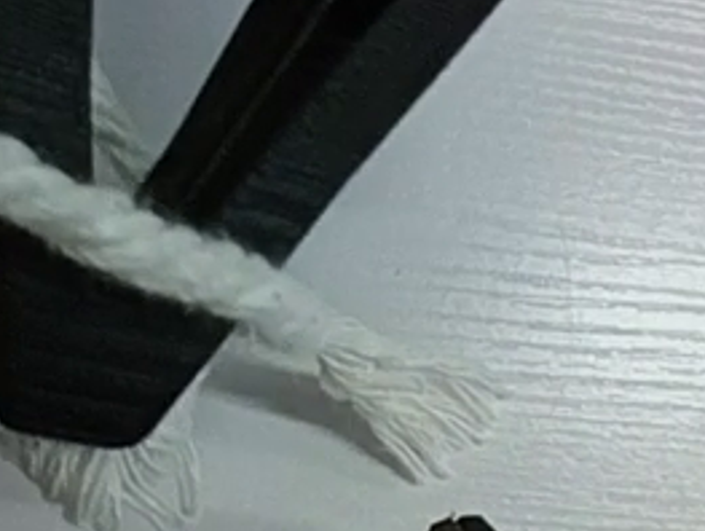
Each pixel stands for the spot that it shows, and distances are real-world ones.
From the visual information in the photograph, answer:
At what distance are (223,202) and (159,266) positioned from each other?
0.033 ft

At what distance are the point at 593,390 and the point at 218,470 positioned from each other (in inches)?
2.97

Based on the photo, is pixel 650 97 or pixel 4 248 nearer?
pixel 4 248

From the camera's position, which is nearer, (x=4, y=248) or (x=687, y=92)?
(x=4, y=248)

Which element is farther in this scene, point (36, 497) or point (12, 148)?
point (36, 497)

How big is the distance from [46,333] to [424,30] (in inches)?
1.84

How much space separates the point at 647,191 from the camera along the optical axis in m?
0.19

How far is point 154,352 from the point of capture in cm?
8.7

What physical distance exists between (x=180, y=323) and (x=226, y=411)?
0.10 m

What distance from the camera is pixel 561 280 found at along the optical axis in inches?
7.22

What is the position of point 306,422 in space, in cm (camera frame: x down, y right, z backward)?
(3.1, -0.8, -17.9)

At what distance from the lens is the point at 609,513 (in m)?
0.18

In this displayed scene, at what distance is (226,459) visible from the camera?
7.00 inches

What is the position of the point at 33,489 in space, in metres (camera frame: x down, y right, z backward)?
(0.047, -0.063, -0.175)

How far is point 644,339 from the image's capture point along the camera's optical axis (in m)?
0.18

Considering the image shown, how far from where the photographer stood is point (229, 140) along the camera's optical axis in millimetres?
90

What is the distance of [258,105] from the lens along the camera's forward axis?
0.295 ft
